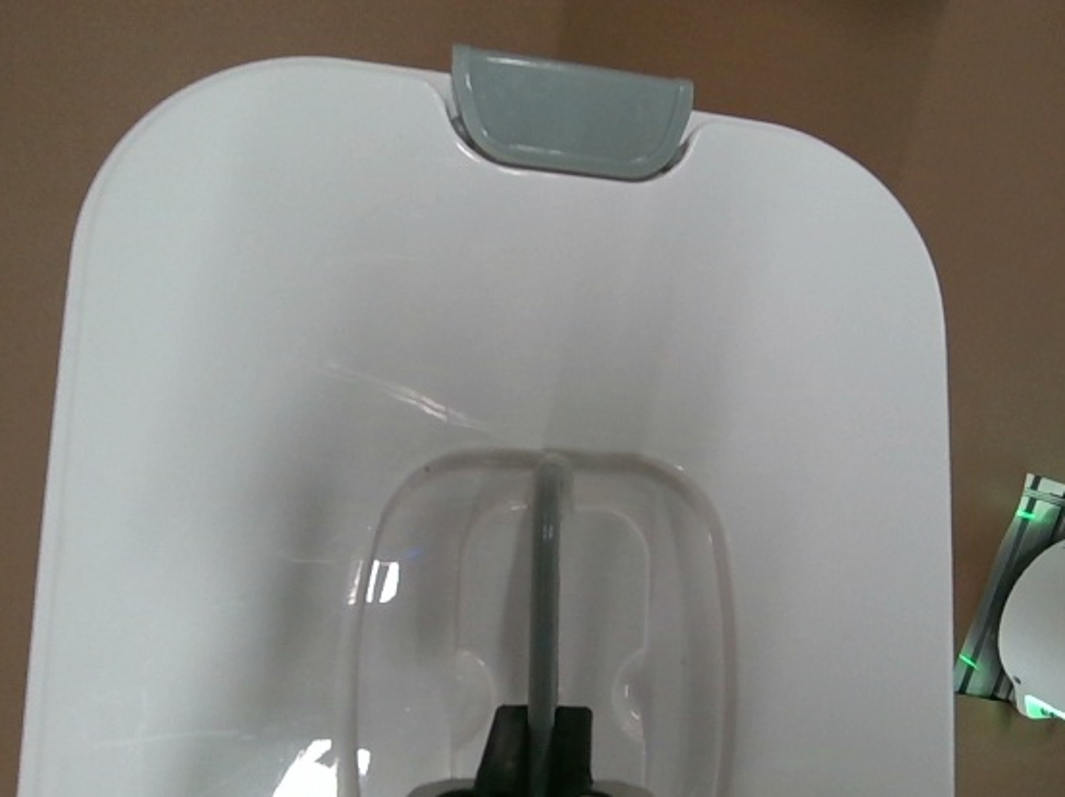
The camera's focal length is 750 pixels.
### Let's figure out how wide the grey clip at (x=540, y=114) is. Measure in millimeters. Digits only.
23

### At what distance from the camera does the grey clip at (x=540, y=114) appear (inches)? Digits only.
6.9

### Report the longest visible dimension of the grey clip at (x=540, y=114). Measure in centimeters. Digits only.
5.4

